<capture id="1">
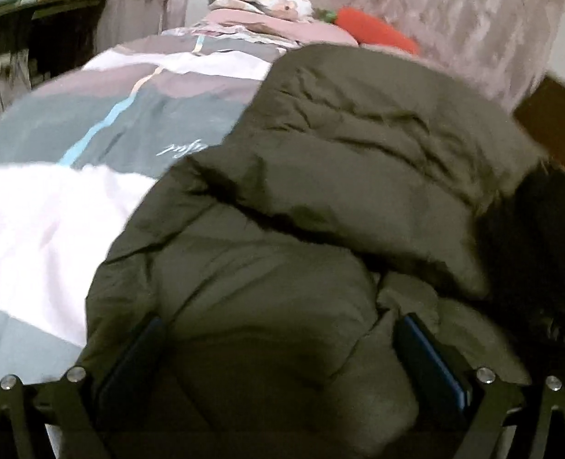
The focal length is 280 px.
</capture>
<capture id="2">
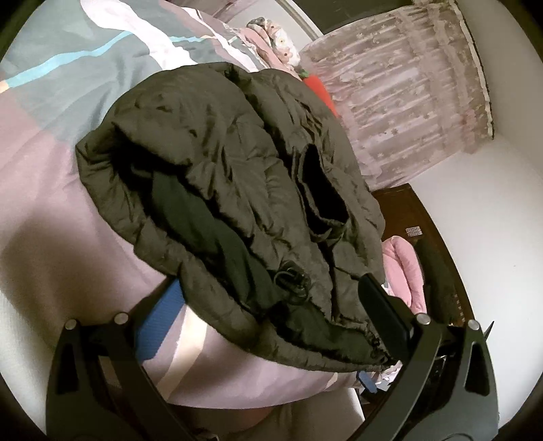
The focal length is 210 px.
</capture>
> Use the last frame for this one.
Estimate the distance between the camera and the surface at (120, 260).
3.1 inches
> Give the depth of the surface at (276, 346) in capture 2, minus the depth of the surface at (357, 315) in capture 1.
1.1 inches
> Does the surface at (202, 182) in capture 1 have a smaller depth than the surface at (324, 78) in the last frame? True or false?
true
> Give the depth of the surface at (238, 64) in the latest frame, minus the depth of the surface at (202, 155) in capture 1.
10.9 inches
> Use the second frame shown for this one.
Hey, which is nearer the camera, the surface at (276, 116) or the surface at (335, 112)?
the surface at (276, 116)
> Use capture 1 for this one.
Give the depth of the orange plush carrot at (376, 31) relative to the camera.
41.9 inches
